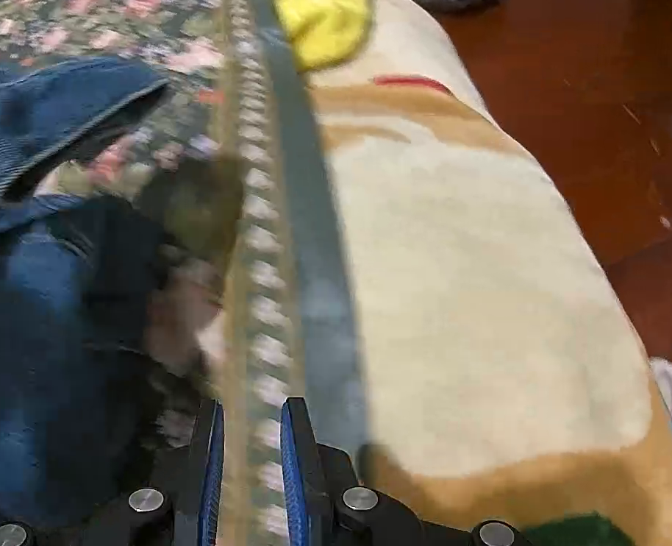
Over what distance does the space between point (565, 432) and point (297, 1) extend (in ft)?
1.311

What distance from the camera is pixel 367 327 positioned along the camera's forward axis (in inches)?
7.55

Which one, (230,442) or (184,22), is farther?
(184,22)

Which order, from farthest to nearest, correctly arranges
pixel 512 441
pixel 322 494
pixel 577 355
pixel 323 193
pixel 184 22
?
pixel 184 22
pixel 323 193
pixel 577 355
pixel 512 441
pixel 322 494

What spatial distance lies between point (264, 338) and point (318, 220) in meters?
0.062

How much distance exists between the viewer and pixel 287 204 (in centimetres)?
22.4

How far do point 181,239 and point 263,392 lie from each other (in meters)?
0.104

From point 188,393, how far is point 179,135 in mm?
163

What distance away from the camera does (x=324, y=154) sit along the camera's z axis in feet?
0.776

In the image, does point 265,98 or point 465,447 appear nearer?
point 465,447

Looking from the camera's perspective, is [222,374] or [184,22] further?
[184,22]

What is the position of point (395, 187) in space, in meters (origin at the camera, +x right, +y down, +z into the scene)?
(0.031, -0.043, 0.224)

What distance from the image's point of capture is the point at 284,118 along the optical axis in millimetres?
260

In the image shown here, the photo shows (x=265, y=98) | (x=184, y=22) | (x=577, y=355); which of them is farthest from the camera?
(x=184, y=22)

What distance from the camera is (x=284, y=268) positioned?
21.1 cm

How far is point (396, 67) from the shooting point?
38.4 centimetres

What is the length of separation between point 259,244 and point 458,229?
98mm

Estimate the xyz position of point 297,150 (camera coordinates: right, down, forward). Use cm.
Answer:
(-2.0, -6.6, 23.9)

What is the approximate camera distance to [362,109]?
275 mm

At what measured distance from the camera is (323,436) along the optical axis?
0.175 meters

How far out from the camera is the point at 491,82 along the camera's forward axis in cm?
105.3

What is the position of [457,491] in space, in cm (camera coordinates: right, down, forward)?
(5.0, 8.3, 15.7)

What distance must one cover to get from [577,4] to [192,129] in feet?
4.955
